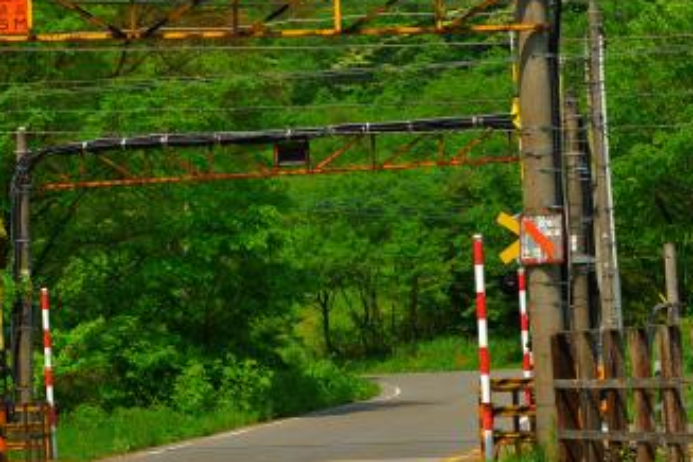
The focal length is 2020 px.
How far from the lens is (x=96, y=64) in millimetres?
45715

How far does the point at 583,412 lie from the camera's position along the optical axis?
20872 millimetres

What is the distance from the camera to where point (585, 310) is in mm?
24427

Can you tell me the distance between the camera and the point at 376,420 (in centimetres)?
4427

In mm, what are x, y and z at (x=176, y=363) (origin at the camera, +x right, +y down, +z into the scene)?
(-3883, 3035, 46163)

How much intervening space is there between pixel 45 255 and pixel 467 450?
58.7 feet

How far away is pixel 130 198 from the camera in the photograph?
46834mm

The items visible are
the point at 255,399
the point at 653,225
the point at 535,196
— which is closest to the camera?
the point at 535,196

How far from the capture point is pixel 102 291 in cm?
4612

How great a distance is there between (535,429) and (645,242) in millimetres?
49924

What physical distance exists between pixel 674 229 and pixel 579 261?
158ft

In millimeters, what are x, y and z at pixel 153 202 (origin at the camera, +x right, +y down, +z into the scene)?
(-4483, -662, 46749)

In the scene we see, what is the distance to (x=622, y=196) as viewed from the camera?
2712 inches

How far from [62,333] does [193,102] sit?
230 inches

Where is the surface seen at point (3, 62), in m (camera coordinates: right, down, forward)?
(-7.59, -3.73, 44.18)

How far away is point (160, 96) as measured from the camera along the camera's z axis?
4413 centimetres

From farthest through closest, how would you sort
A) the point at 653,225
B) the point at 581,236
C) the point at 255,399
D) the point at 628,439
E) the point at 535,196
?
the point at 653,225, the point at 255,399, the point at 581,236, the point at 535,196, the point at 628,439

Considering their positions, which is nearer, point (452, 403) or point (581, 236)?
point (581, 236)

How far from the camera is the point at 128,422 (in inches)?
1601

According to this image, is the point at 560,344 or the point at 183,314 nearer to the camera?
the point at 560,344

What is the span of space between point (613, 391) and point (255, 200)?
27820 millimetres

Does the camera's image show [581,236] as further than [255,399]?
No

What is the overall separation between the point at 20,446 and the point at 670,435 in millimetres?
16154
